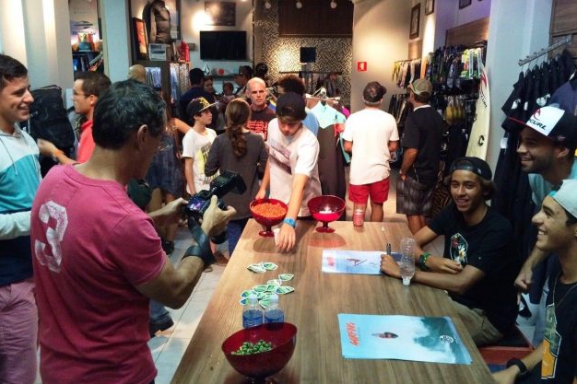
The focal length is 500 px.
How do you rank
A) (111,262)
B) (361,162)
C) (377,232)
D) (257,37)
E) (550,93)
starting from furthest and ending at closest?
(257,37), (361,162), (550,93), (377,232), (111,262)

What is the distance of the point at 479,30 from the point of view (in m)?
5.38

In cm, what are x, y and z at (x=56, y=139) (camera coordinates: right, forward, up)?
(-166, 355, 38)

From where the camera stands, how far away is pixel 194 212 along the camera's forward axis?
1.74 meters

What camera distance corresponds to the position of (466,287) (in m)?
2.16

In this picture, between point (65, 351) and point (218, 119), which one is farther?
point (218, 119)

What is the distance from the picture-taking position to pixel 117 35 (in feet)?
19.3

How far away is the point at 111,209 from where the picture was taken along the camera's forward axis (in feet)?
4.09

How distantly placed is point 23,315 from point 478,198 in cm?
207

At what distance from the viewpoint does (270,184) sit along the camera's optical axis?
128 inches

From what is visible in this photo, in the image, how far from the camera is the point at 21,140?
2.13 metres

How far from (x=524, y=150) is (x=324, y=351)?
154cm

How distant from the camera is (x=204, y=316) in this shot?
186 centimetres

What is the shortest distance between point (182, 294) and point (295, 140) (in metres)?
1.68

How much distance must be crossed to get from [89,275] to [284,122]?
177 cm

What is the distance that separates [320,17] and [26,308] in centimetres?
1091

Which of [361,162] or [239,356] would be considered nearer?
[239,356]

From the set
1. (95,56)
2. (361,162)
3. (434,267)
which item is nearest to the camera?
(434,267)

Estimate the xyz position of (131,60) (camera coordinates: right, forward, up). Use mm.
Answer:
(-1908, 6013, 1600)

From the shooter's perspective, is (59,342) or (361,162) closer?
(59,342)

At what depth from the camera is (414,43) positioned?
8979mm

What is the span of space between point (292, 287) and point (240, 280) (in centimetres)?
24

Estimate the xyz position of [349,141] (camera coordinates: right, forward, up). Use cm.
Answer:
(57, 457, 47)
